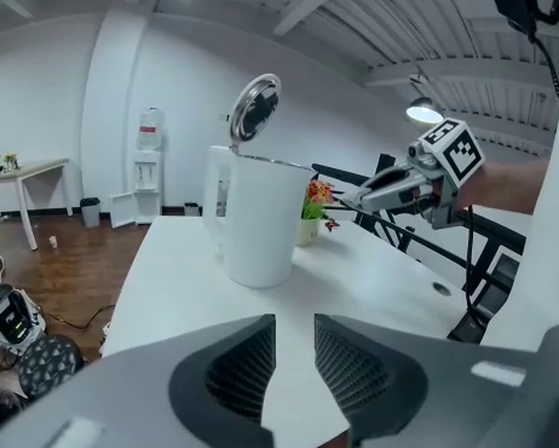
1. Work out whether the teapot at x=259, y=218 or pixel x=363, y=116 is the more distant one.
pixel x=363, y=116
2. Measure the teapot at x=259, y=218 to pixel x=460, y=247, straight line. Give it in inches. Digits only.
133.7
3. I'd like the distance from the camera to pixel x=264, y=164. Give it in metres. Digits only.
0.253
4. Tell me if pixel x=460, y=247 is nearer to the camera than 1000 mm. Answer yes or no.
No
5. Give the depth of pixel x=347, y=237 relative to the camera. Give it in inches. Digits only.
25.2
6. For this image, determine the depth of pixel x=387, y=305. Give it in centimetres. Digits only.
31.7
